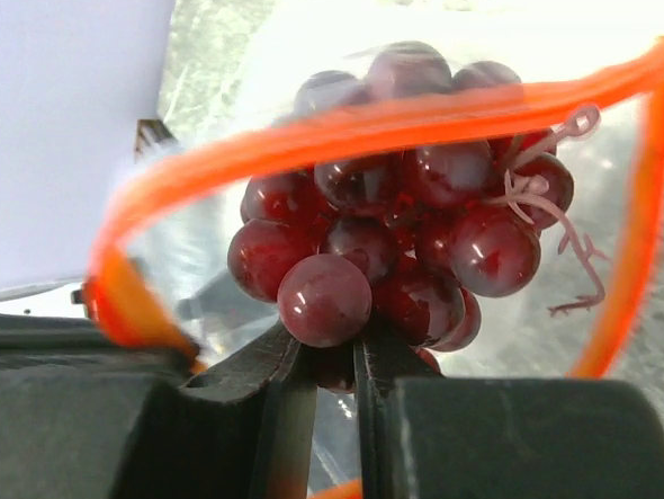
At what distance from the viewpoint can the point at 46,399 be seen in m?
0.03

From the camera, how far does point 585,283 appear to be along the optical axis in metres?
0.23

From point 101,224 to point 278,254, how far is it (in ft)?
2.37

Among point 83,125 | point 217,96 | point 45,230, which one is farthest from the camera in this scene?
point 45,230

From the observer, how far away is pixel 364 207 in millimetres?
112

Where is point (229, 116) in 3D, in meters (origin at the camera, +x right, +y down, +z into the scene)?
(-0.109, -0.141, 0.472)

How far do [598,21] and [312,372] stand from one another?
8.55 inches

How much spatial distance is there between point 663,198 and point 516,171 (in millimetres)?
137

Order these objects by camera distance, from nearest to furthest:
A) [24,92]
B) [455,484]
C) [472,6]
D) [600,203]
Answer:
1. [455,484]
2. [600,203]
3. [472,6]
4. [24,92]

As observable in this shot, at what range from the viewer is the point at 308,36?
362 mm

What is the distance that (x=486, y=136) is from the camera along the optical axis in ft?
0.34

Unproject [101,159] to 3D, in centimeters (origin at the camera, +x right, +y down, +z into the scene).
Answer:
(-33.6, -13.2, 65.5)

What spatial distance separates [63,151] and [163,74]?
0.18 metres

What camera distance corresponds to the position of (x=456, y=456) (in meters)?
0.03

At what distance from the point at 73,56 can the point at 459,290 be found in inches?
23.53

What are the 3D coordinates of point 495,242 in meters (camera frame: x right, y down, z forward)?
(0.038, -0.002, 0.102)

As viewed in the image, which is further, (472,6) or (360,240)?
(472,6)

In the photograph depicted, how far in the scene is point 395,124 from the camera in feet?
0.33

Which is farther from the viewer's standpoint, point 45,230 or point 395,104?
point 45,230

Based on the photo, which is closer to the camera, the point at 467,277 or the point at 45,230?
the point at 467,277

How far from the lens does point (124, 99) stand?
61.1 centimetres

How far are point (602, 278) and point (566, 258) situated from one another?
20 millimetres

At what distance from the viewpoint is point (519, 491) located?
29 mm
